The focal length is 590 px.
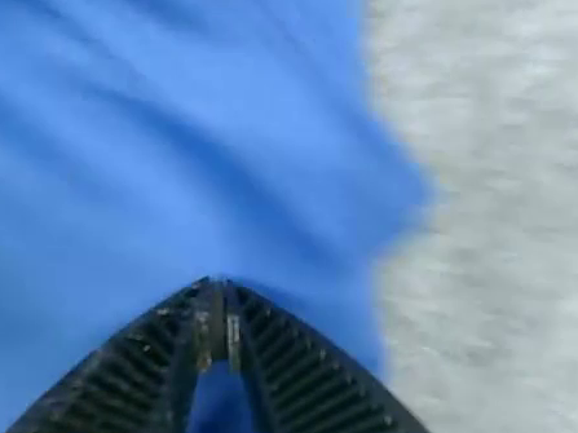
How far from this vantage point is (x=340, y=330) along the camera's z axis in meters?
0.145

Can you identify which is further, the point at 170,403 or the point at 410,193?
the point at 410,193

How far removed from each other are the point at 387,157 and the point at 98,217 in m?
0.067

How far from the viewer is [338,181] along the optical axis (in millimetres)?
134

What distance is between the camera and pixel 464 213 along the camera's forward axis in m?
0.146

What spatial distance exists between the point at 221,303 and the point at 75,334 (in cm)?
3.6

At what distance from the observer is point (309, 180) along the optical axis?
132 millimetres

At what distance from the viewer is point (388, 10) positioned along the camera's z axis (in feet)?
0.420

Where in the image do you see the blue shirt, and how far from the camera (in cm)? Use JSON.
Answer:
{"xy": [119, 110], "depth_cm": 12.4}

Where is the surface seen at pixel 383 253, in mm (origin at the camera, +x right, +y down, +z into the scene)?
(23, 9, 144)

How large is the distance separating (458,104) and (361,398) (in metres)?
0.073

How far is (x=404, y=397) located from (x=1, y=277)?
10.9 centimetres

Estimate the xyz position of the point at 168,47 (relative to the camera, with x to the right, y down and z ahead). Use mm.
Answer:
(-25, -36, 122)

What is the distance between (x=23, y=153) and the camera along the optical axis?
122mm

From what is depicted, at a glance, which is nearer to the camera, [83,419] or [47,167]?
[83,419]

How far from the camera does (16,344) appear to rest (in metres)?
0.132

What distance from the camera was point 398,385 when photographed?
0.163m

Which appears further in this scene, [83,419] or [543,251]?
[543,251]
